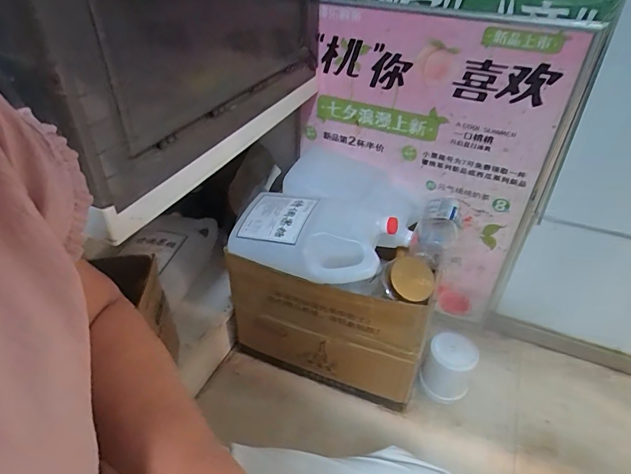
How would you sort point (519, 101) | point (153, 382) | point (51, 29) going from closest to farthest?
point (153, 382)
point (51, 29)
point (519, 101)

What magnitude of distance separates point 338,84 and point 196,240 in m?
0.54

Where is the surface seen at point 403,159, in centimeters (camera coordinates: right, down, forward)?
(22.0, -19.5, 104.0)

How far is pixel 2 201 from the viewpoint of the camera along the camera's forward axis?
0.20 m

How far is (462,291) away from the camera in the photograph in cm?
116.9

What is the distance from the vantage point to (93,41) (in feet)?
1.47

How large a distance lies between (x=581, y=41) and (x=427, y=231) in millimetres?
499

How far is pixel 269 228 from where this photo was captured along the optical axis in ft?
2.85

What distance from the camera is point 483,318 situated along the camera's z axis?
1177 millimetres

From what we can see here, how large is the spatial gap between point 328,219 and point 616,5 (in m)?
0.70

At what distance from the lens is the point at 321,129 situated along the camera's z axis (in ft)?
3.56

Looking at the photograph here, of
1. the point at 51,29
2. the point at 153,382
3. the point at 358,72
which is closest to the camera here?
the point at 153,382

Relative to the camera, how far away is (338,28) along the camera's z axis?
0.97 metres

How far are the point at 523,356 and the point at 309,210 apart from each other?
74.6 cm

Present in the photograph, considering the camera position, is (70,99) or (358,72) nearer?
(70,99)

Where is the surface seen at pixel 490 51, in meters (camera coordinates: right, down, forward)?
(0.382, -0.405, 0.908)

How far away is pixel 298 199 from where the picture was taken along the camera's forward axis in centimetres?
90.0

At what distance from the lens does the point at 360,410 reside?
39.81 inches

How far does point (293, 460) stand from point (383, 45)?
883 mm

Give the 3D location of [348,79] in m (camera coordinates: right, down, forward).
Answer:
(0.082, -0.389, 1.028)

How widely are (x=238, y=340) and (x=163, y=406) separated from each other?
0.80 metres

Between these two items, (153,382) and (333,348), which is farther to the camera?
(333,348)
